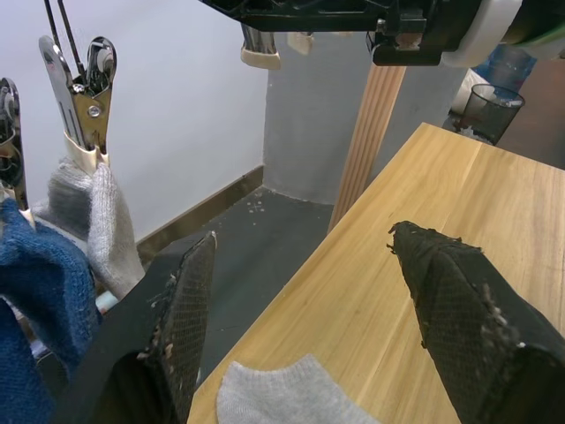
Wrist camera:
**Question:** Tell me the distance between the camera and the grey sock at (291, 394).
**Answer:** 24.2 centimeters.

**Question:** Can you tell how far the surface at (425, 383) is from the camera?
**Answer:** It's roughly 26.2 centimeters from the lens.

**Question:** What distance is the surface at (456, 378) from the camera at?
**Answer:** Looks like 7.1 centimeters.

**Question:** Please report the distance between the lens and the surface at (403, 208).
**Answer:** 40.6 centimeters.

